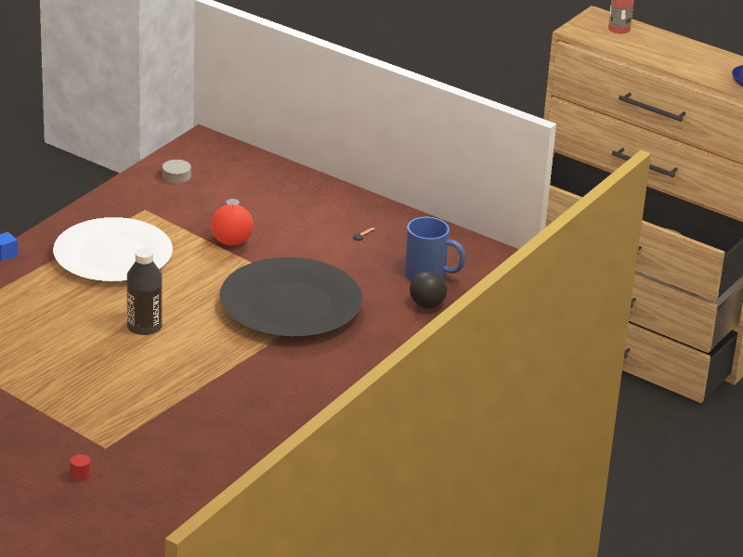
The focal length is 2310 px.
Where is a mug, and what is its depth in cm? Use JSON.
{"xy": [429, 248], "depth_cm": 399.5}
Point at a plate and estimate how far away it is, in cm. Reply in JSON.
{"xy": [109, 247], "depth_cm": 408.1}
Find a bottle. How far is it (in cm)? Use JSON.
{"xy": [144, 294], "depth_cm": 382.1}
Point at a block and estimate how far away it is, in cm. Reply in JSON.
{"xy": [7, 246], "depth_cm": 402.7}
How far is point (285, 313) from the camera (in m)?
3.934
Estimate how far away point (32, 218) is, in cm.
594.5
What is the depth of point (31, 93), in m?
6.502
